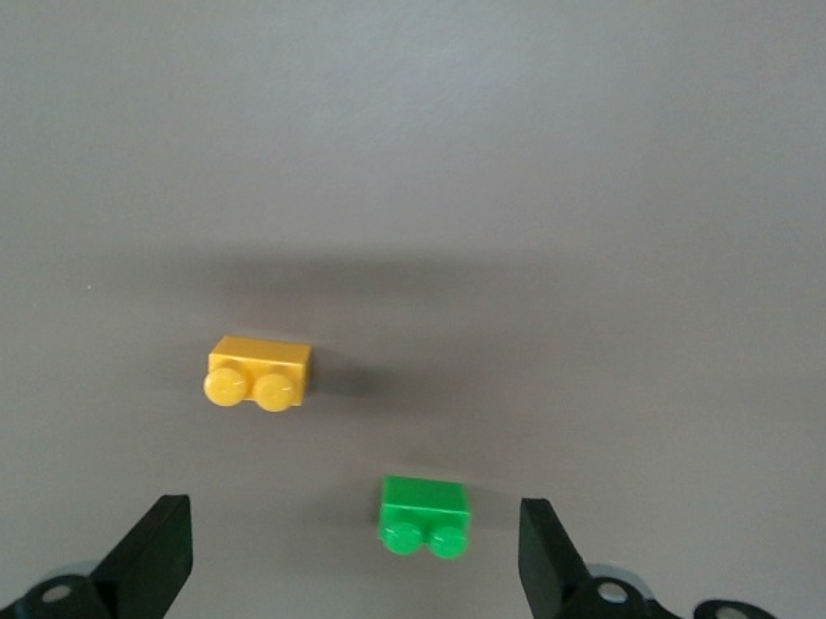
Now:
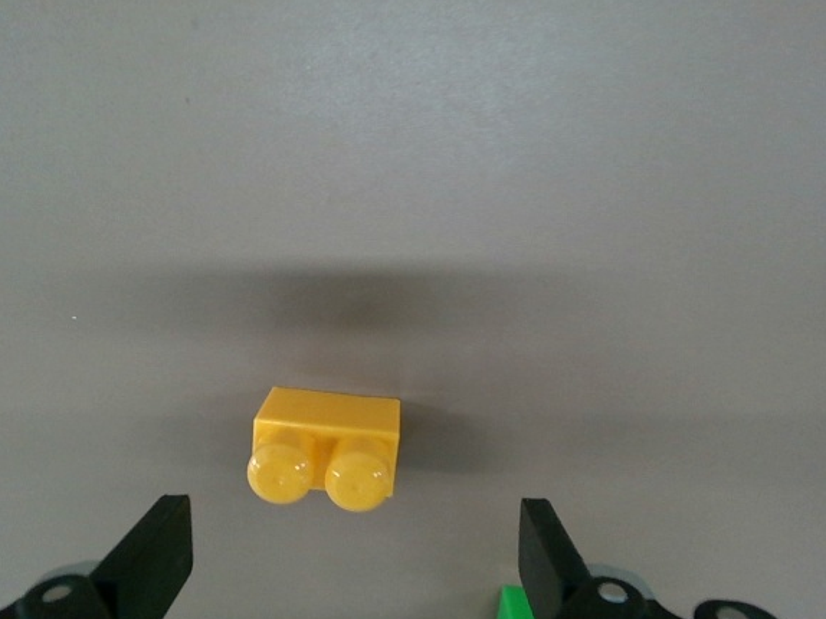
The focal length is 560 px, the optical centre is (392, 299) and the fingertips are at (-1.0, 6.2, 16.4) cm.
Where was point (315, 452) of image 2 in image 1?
[249, 375]
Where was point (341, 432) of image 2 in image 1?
[267, 363]
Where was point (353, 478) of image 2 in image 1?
[270, 391]
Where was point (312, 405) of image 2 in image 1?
[251, 347]
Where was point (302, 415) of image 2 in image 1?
[243, 352]
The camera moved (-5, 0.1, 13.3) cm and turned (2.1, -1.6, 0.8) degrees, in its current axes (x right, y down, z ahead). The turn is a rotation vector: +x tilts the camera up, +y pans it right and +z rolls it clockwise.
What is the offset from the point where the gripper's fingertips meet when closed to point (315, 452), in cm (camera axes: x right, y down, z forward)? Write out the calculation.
Match in image 1: (249, 375)
Lens distortion: small
Corrected for the turn = (249, 375) rotated by (-2.1, 1.6, -0.8) degrees = (266, 397)
Shift in y = 397 - 452 = -55 px
Pixels from centre = 397 - 299 = 98 px
Depth = (focal length * move down - pixels from centre * move ahead) / shift = (560 * 0.1 - 98 * 13.3) / (-55) = (56 - 1303.4) / (-55) = -1247.4 / (-55) = 22.7 cm
Right of the camera = (x - centre x) * depth / focal length = (315 - 392) * 22.7 / 560 = -3.1 cm
Down from the camera = (y - centre y) * depth / focal length = (452 - 299) * 22.7 / 560 = 6.2 cm
Offset = (right, down, depth) - fingertips = (-3.1, 6.2, 22.7) - (-1.0, 6.2, 16.4) = (-2.1, 0.0, 6.3) cm
Between the fingers? no
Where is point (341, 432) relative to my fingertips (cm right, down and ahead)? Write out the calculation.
Match in image 1: (267, 363)
Lens distortion: small
Corrected for the turn = (267, 363) rotated by (-2.1, 1.6, -0.8) degrees = (284, 385)
Shift in x = 284 - 341 = -57 px
Pixels from centre = 284 - 392 = -108 px
Depth = (focal length * move right - pixels from centre * move ahead) / shift = (560 * (-5) - (-108) * 13.3) / (-57) = (-2800 - (-1436.4)) / (-57) = -1363.6 / (-57) = 23.9 cm
Right of the camera = (x - centre x) * depth / focal length = (341 - 392) * 23.9 / 560 = -2.2 cm
Down from the camera = (y - centre y) * depth / focal length = (432 - 299) * 23.9 / 560 = 5.7 cm
Offset = (right, down, depth) - fingertips = (-2.2, 5.7, 23.9) - (-1.0, 6.2, 16.4) = (-1.2, -0.5, 7.5) cm
Between the fingers? no
